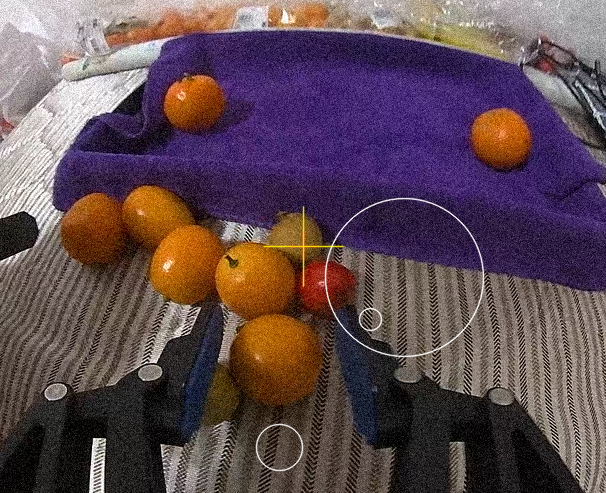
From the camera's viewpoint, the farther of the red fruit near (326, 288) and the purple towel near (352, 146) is the purple towel.
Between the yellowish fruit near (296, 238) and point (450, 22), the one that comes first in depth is the yellowish fruit near (296, 238).
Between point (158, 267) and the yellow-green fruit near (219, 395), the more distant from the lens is point (158, 267).
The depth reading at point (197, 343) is 90 millimetres.
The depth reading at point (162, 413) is 66 millimetres.
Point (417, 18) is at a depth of 262 millimetres.
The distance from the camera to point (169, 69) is 229 millimetres.
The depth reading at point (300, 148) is 200 millimetres.
